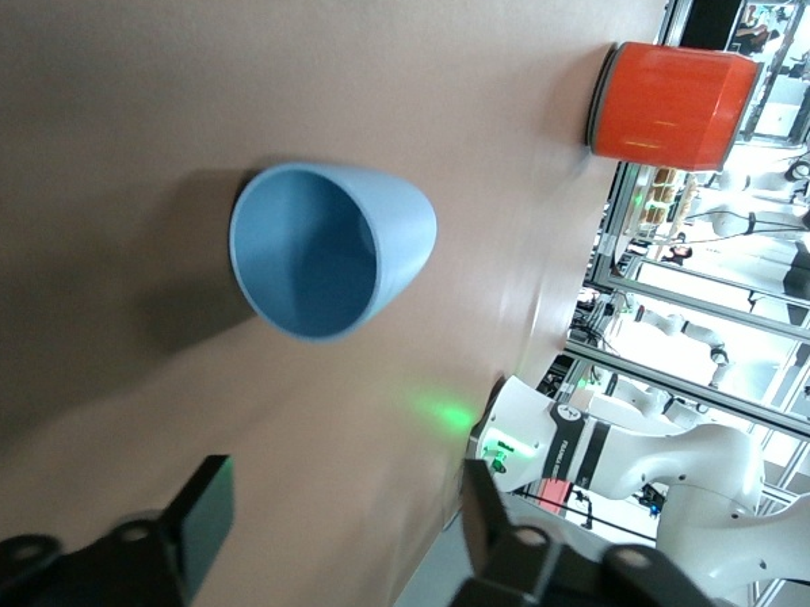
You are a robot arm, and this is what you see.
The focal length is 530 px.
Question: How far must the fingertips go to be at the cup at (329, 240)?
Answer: 17 centimetres.

